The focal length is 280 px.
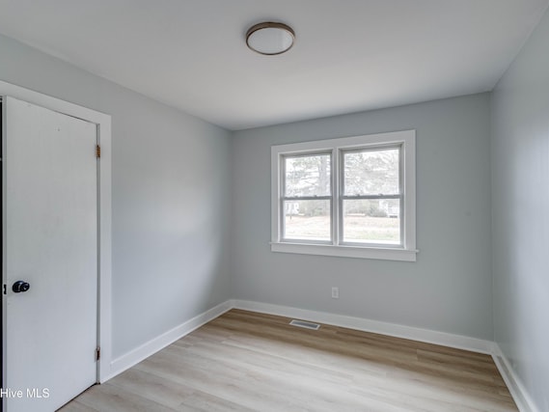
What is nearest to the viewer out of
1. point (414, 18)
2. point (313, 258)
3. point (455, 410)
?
point (414, 18)

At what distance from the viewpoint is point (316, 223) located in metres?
3.73

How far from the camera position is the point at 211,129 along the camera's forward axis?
12.3 feet

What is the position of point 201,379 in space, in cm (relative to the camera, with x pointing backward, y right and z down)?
(-238, -63, 148)

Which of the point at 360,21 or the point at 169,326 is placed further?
the point at 169,326

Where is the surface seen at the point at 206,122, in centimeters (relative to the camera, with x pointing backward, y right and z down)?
(-366, -89, -110)

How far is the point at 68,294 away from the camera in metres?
2.08

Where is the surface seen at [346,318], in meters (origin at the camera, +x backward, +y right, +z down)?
(-3.43, 0.88, 1.38)

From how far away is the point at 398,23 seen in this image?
1722 mm

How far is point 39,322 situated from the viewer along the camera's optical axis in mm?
1889

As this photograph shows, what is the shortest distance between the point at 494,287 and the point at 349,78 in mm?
2436

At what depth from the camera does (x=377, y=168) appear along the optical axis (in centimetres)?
337

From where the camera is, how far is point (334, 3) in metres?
1.54

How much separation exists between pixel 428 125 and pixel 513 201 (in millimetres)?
1187

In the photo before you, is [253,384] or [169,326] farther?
[169,326]

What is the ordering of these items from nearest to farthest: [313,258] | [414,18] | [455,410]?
[414,18] → [455,410] → [313,258]

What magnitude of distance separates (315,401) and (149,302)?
180 cm

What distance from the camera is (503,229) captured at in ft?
8.14

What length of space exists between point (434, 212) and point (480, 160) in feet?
2.16

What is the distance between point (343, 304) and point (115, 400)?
2.48 metres

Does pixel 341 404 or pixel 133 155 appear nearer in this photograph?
pixel 341 404

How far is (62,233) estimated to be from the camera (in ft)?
6.67

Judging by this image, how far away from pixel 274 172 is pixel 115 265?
7.34ft
